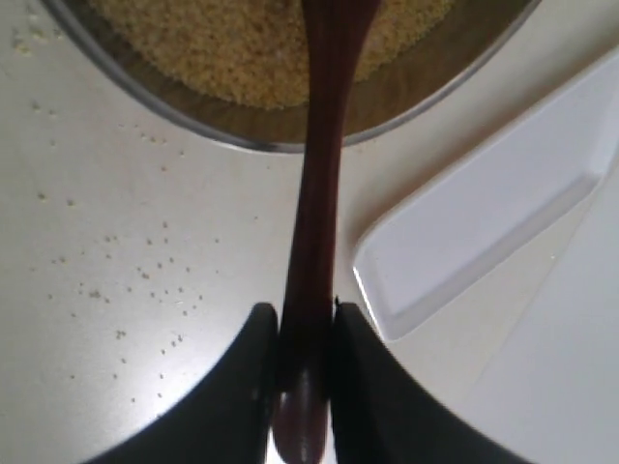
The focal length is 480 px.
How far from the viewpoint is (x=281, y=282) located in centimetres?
27.9

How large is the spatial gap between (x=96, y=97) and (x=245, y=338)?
0.323 ft

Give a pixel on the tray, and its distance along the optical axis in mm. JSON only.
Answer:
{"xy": [484, 214], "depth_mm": 375}

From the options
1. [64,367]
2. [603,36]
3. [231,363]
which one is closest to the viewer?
[231,363]

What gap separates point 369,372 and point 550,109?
0.299 metres

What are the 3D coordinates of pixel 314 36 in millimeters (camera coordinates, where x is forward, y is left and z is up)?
(108, -2, 40)

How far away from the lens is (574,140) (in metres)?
0.380

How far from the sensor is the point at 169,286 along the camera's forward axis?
0.228 meters

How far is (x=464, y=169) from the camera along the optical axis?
0.312 m

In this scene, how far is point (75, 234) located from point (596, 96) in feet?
1.160

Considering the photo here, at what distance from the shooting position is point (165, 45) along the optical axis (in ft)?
0.324

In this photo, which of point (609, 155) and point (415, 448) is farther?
point (609, 155)

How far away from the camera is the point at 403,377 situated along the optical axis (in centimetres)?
8.4

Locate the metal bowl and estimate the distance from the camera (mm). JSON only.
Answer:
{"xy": [426, 97], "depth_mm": 134}

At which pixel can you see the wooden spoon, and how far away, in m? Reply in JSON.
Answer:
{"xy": [324, 174], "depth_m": 0.108}

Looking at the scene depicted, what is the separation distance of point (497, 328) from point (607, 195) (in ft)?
0.771

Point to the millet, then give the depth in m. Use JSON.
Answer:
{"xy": [243, 40], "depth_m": 0.112}

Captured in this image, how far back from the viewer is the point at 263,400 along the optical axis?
0.079 m

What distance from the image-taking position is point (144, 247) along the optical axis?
20.3 centimetres

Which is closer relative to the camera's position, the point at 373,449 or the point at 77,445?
the point at 373,449

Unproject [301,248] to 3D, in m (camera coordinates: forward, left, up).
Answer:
(0.109, 0.001, -0.008)
